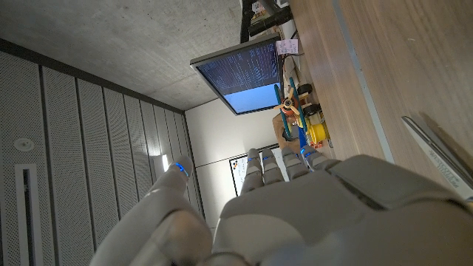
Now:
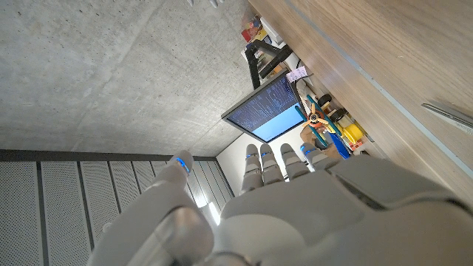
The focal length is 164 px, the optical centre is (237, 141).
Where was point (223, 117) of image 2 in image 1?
[193, 63]
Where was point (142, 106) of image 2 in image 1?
[98, 10]
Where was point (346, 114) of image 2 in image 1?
[319, 111]
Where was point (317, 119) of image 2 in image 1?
[290, 106]
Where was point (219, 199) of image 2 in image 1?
[175, 154]
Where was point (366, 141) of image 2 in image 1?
[325, 145]
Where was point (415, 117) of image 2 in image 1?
[385, 132]
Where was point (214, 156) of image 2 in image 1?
[183, 110]
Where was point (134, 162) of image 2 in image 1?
[79, 80]
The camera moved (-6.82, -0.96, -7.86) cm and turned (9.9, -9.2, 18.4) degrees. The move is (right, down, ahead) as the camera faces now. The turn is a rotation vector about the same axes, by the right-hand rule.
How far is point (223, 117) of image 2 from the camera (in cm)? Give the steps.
Match in image 1: (193, 63)
Lens distortion: small, but non-square pixels can throw off triangulation
Depth by eye ≈ 82.4 cm
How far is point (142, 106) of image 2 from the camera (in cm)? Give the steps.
Match in image 1: (98, 10)
Lens distortion: small, but non-square pixels can throw off triangulation
Depth by eye ≈ 126.0 cm
